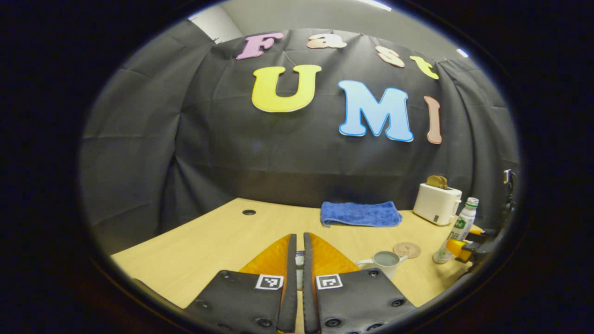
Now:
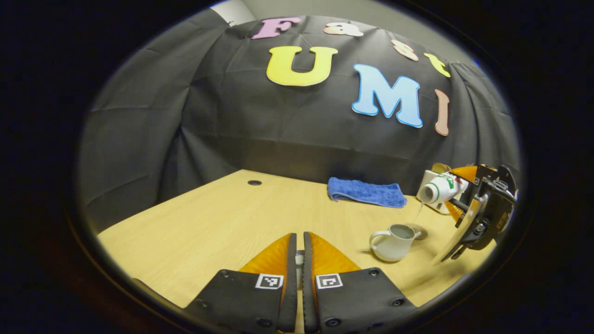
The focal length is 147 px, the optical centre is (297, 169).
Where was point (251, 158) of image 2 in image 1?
[244, 187]
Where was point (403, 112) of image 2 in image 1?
[392, 128]
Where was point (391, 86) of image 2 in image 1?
[378, 101]
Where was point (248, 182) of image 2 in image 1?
[243, 211]
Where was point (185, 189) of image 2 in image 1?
[185, 219]
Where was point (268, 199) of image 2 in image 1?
[262, 230]
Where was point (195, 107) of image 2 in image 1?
[187, 135]
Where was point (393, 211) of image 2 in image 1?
[387, 231]
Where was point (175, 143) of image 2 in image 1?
[171, 172]
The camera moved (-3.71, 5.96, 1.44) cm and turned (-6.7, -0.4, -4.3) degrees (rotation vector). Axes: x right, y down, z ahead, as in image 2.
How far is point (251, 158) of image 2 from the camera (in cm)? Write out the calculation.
In image 1: (244, 187)
Lens distortion: small
Without the rotation = (244, 187) rotated by (6.7, 0.4, 4.3) degrees = (245, 166)
Disparity in y = 166 - 158 = 8 px, too small to triangulate
Estimated depth ≈ 70.9 cm
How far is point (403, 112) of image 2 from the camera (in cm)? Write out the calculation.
In image 1: (392, 128)
Lens distortion: too large to triangulate
Estimated depth ≈ 52.9 cm
